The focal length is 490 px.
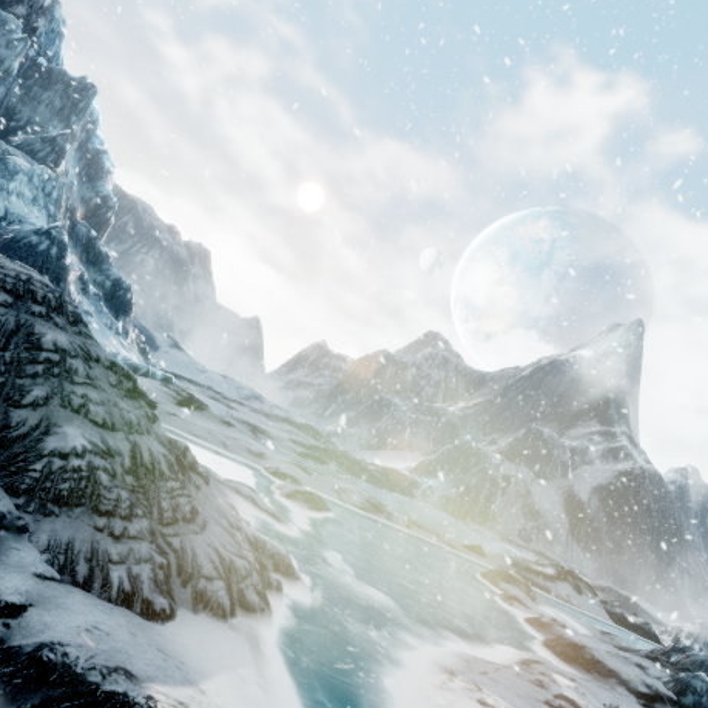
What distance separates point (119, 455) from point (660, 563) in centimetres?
4177

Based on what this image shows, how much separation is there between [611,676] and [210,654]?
523 centimetres

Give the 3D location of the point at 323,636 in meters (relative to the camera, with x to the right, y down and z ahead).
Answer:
(-0.24, 2.33, 3.86)

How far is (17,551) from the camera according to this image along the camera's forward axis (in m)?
2.29

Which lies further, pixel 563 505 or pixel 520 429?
pixel 520 429

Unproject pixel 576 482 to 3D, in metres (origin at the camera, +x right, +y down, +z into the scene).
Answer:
(18.89, 10.99, 39.81)

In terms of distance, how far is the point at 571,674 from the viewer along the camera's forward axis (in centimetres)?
510

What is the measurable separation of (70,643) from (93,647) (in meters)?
0.08

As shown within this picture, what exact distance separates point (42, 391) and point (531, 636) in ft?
22.2

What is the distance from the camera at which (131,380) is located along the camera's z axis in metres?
4.31

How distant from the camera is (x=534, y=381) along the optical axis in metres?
61.2

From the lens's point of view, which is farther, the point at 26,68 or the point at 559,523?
the point at 559,523

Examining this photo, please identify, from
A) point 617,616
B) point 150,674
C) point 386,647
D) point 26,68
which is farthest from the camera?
point 26,68

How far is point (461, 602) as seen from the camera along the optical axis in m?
8.03

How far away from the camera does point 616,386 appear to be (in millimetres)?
57317

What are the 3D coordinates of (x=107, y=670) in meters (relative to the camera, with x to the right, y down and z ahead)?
(-0.92, 1.19, 1.79)

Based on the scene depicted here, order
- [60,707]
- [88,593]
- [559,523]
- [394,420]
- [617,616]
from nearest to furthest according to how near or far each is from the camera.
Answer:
[60,707] → [88,593] → [617,616] → [559,523] → [394,420]

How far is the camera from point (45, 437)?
293cm

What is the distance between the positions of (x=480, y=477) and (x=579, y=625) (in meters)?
26.7

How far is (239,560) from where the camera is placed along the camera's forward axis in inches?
136

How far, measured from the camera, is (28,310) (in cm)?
371

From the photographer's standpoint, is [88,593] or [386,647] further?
[386,647]

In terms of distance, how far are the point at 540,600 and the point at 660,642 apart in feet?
20.6
